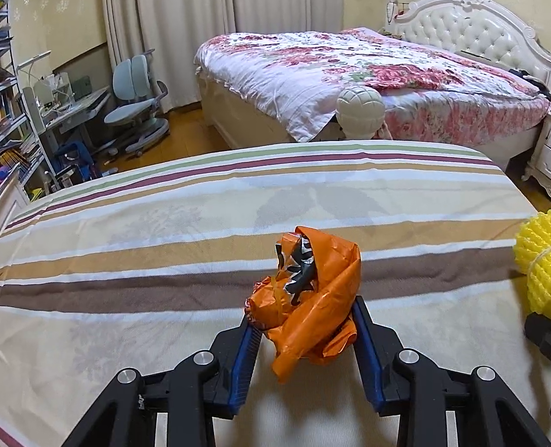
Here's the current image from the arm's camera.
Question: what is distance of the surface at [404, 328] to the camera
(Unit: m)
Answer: 0.123 metres

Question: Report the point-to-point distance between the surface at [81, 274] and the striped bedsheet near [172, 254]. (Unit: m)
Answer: 0.095 metres

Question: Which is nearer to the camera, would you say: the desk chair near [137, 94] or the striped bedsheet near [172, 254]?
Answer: The striped bedsheet

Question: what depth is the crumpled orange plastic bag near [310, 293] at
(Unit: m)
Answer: 0.094 metres

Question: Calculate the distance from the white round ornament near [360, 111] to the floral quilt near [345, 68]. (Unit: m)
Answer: 0.262 metres

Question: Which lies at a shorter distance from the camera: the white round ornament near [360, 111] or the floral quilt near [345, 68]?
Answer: The white round ornament

